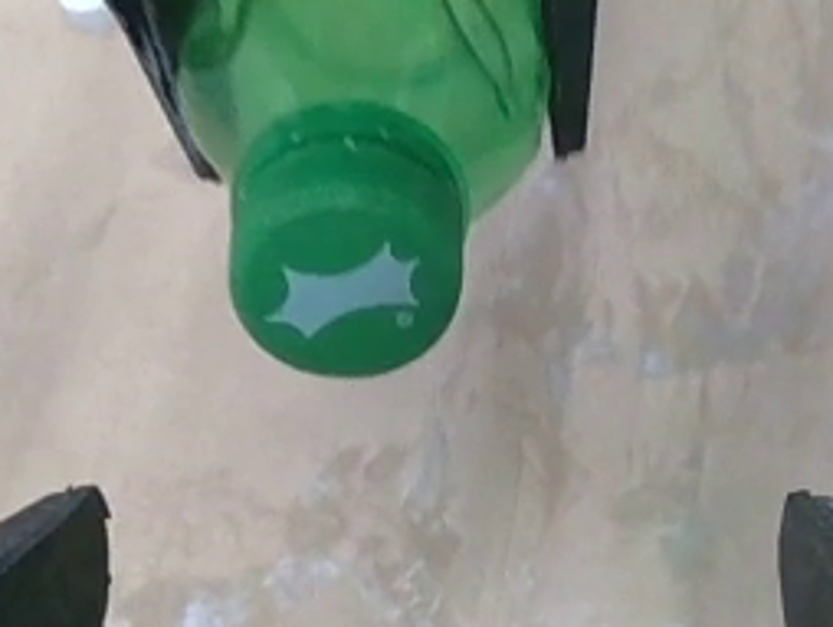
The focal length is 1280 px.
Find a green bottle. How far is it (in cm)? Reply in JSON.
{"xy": [362, 54], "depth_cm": 18.4}
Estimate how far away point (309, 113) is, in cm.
17.1
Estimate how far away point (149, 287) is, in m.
0.405
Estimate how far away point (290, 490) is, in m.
0.361
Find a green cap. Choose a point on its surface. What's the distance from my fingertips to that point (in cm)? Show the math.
Where the fingertips would meet: pixel (438, 530), depth ≈ 14.8 cm
Green cap: pixel (345, 195), depth ≈ 15.7 cm
Forward = object depth − fingertip depth = 15.7 − 14.8 = 0.9 cm
Right of the fingertips ≈ -1.2 cm
Down from the fingertips ≈ -4.0 cm
Total distance = √(forward² + right² + down²) = √(0.9² + (-1.2)² + (-4.0)²) = 4.3 cm
